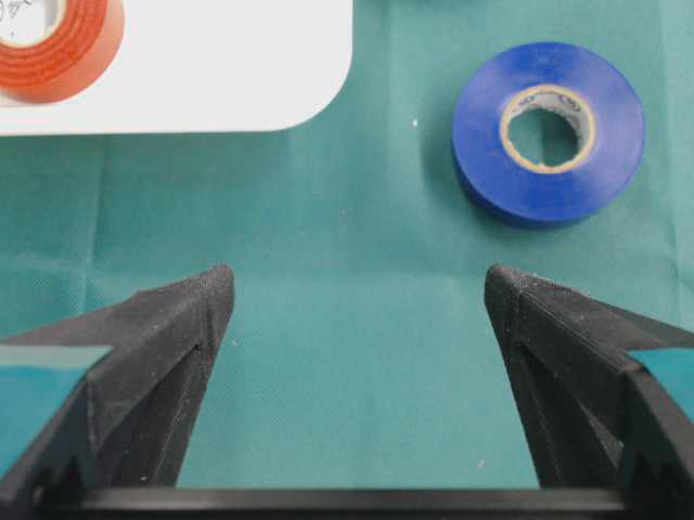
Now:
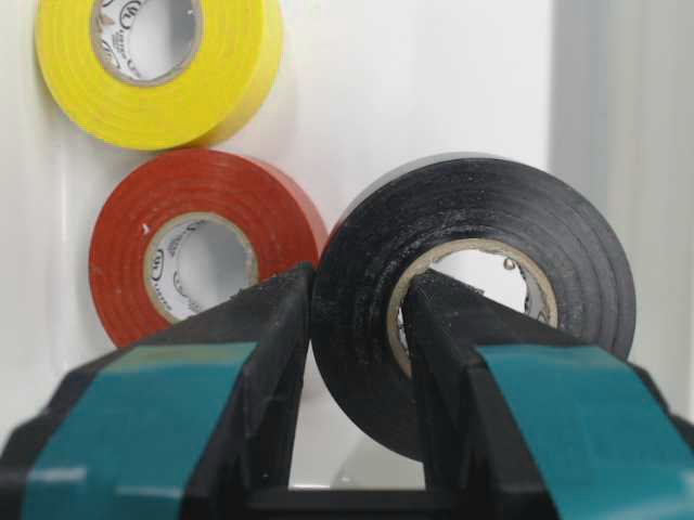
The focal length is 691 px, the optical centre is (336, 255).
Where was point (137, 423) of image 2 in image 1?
on the gripper
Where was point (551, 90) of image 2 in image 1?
out of view
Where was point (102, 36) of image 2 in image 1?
out of view
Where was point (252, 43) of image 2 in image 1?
out of view
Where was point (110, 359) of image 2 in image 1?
on the gripper
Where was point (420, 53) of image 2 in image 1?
out of view
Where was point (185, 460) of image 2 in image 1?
on the gripper
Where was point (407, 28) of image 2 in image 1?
out of view
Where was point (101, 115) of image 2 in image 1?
out of view
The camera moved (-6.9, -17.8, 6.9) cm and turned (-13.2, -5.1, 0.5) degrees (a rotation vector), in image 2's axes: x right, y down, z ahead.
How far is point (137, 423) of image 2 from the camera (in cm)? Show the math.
Same point in image 1: it moves with the camera, so can't triangulate
Depth by eye ≈ 8.2 cm
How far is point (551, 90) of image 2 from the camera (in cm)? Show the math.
Same point in image 1: out of view, so can't triangulate
Depth by eye ≈ 20.6 cm
